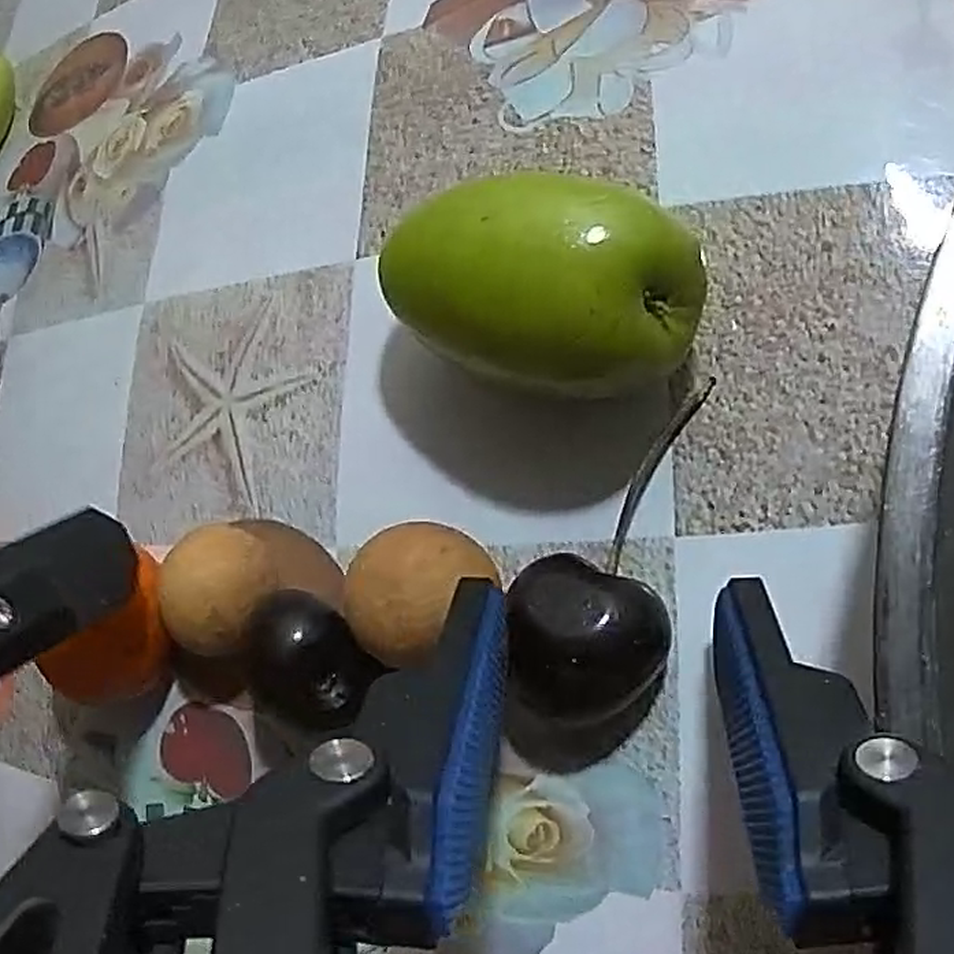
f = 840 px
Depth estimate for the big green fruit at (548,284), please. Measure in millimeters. About 123 mm
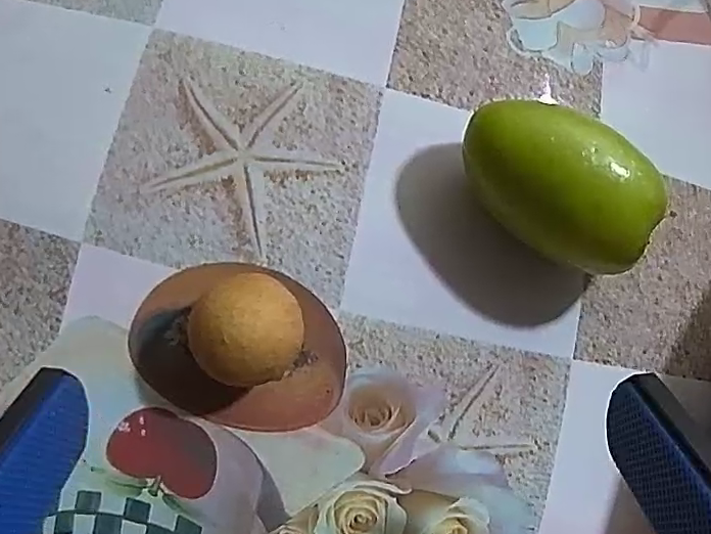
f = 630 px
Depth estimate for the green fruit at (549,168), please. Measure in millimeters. About 141 mm
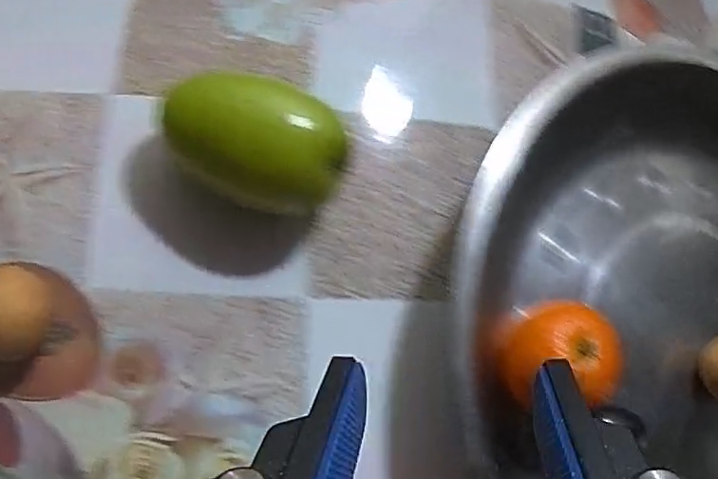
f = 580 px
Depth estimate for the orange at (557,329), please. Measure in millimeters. About 169 mm
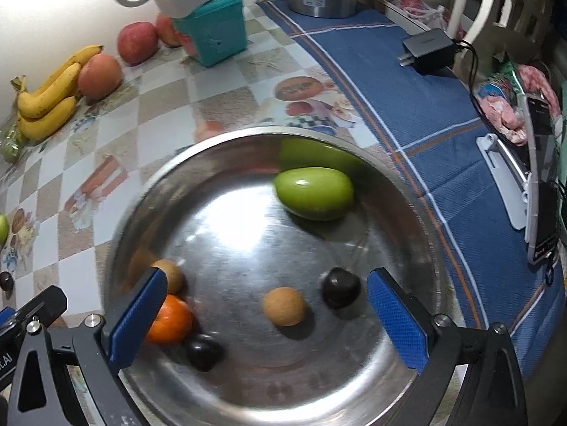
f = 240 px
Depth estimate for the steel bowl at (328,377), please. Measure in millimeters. About 131 mm
